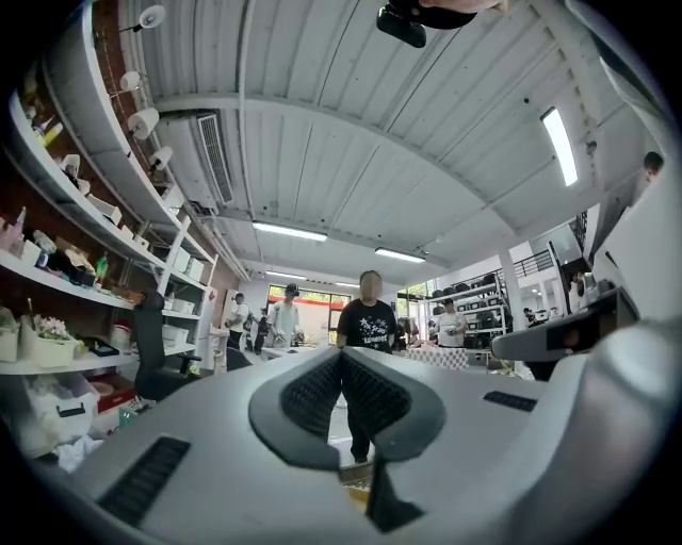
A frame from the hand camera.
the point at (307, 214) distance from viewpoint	2.68 m.
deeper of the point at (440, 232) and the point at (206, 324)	The point at (440, 232).
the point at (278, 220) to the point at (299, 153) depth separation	1.14 m.
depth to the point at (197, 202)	1.92 m.
